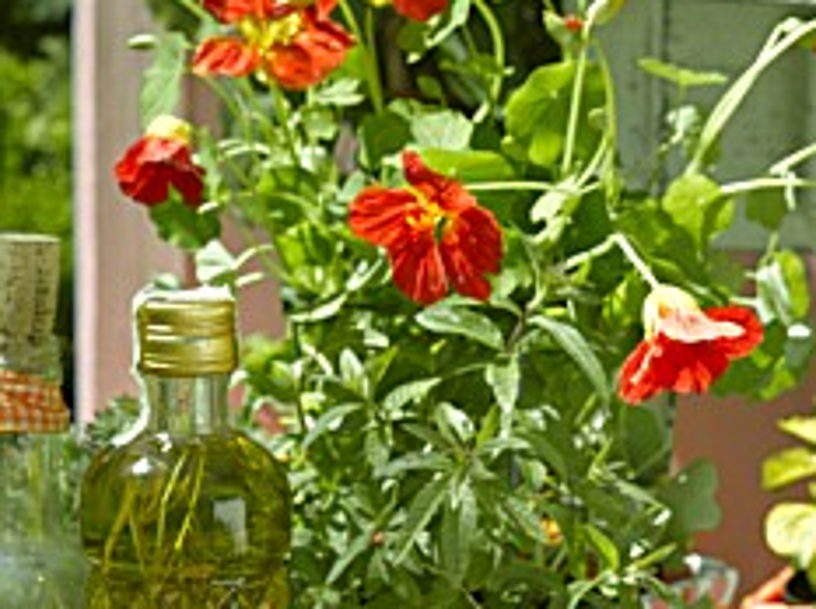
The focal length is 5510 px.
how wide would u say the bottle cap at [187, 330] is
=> Around 0.03 metres across.
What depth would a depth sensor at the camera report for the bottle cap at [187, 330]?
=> The depth is 1.91 metres.
